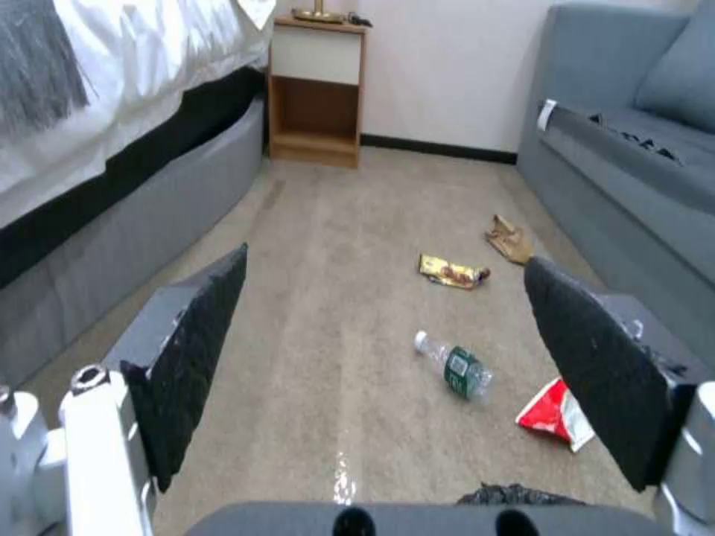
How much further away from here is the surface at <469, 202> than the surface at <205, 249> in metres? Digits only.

0.45

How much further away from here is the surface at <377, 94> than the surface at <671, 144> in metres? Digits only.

0.84

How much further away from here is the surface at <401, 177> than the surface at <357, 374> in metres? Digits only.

0.87

